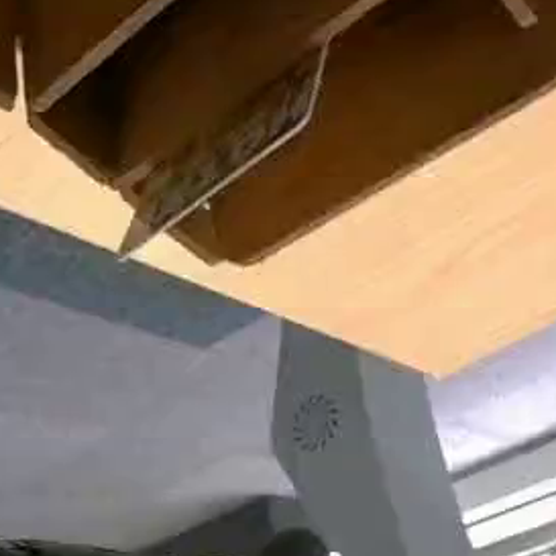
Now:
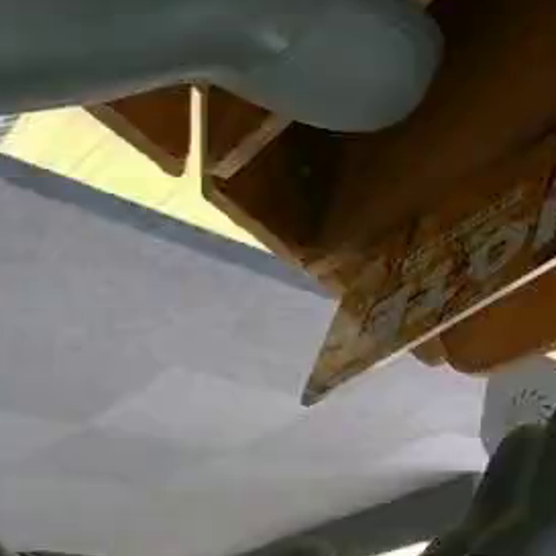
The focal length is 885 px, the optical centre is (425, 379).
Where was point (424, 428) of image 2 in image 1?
[215, 453]
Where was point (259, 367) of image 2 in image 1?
[33, 397]
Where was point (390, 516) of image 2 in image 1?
[186, 548]
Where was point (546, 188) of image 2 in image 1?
[278, 107]
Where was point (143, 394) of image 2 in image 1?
out of view
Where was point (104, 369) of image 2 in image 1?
out of view
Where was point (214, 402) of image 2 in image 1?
out of view
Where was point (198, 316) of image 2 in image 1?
out of view
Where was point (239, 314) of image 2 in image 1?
[14, 343]
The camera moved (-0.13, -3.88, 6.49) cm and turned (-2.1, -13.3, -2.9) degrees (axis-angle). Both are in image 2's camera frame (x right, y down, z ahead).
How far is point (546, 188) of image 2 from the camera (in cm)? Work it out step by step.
Same point in image 1: (278, 107)
Lens distortion: small
Without the rotation = (278, 107) rotated by (2.1, 13.3, 2.9) degrees = (499, 72)
Parallax in y = 72 − 188 = -116 px
Pixels from centre = 72 − 379 = -307 px
Depth = (focal length × move down − pixels from centre × move ahead) / parallax = (885 × (-3.88) − (-307) × 6.49) / (-116) = (-3433.8 − (-1992.43)) / (-116) = -1441.37 / (-116) = 12.4 cm
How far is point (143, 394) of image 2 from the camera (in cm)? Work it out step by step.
Same point in image 1: out of view, so can't triangulate
Estimated depth ≈ 236.0 cm
